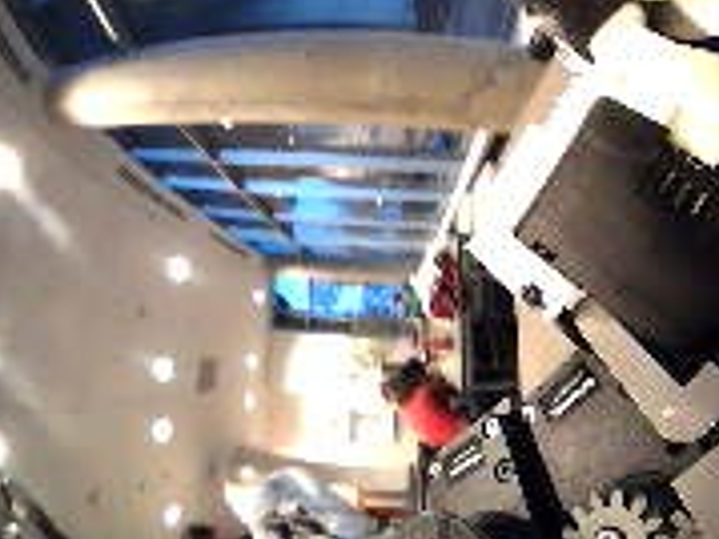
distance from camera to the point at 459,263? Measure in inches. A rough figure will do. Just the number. 69
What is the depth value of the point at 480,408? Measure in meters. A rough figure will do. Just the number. 2.10
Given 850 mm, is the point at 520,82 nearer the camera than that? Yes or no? No.
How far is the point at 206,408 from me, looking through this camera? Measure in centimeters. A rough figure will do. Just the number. 494
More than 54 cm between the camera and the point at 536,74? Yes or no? Yes.
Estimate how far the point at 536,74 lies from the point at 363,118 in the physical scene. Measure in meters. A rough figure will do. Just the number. 1.04
